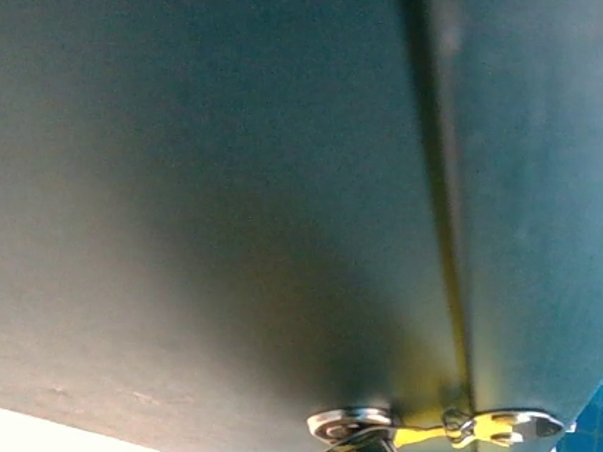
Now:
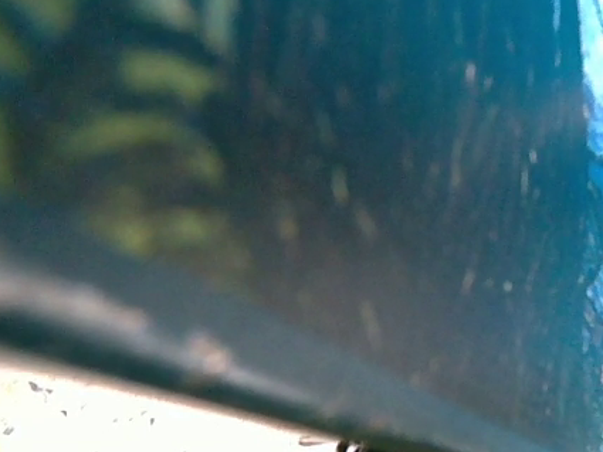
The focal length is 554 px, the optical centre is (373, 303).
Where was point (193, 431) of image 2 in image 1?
out of view
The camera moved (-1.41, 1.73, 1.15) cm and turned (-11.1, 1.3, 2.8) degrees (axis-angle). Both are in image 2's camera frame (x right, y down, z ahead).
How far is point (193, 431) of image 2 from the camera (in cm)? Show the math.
In image 1: out of view, so can't triangulate
Depth by eye ≈ 17.1 cm
